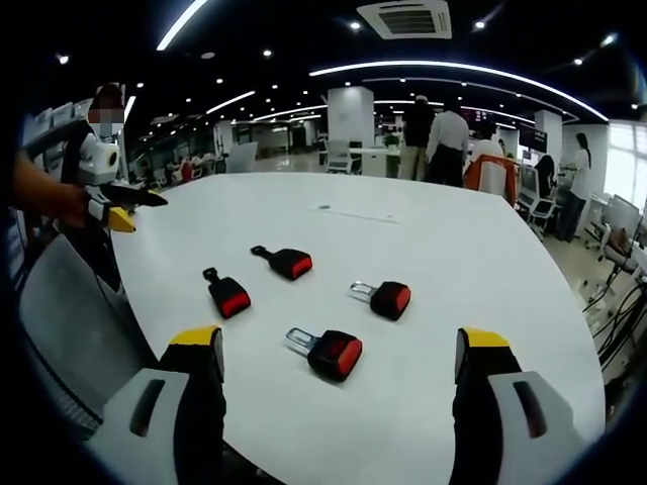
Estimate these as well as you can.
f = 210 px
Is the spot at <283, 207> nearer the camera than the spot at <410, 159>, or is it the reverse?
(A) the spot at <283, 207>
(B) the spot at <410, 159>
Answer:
A
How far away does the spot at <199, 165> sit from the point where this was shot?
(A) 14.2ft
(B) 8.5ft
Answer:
A
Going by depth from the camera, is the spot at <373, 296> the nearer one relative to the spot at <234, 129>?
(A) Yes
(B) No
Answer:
A
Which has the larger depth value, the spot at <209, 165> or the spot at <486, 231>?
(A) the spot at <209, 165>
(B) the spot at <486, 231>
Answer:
A
